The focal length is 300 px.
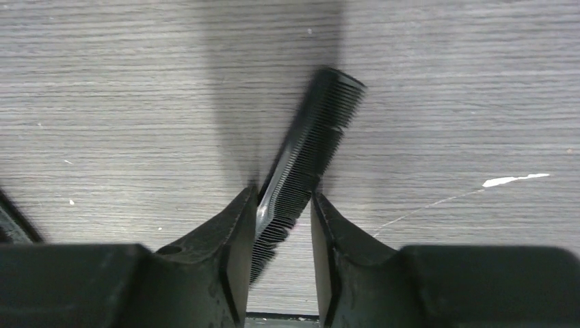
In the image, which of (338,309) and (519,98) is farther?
(519,98)

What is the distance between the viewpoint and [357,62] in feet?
0.34

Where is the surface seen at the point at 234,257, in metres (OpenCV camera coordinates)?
(-0.014, 0.023, 0.072)

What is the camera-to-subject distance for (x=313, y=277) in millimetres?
201

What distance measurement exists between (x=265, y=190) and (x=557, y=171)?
0.436 feet

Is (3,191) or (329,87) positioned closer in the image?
(329,87)

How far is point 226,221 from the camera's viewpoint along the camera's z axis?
10.1cm

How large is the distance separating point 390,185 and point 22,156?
0.592 feet

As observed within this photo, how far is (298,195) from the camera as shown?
148 mm

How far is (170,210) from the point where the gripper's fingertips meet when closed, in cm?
6.7

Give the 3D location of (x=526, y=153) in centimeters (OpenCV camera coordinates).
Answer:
(10.0, -0.5, 12.5)

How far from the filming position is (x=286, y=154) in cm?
13.2

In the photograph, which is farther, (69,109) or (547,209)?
(547,209)

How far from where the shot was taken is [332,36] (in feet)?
0.33

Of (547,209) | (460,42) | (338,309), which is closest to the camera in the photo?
(338,309)

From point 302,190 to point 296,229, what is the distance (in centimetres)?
3.4

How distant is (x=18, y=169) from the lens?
150 millimetres

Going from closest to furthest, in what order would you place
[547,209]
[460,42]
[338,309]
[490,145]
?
[338,309] < [460,42] < [490,145] < [547,209]

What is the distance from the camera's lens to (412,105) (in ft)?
0.38

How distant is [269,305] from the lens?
235 mm

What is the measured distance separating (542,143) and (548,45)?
44 millimetres

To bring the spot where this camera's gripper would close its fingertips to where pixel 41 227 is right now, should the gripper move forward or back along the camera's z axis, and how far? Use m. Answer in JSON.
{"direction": "forward", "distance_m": 0.033}

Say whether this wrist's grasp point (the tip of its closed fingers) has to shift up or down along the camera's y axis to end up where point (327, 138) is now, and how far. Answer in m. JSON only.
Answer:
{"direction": "up", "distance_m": 0.028}

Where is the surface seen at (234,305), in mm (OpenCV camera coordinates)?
(-15, 36, 76)

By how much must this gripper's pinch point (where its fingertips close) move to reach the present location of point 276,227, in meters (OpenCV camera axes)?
(-0.005, 0.018, 0.015)

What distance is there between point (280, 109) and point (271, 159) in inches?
1.04

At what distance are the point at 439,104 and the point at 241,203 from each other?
0.09 meters
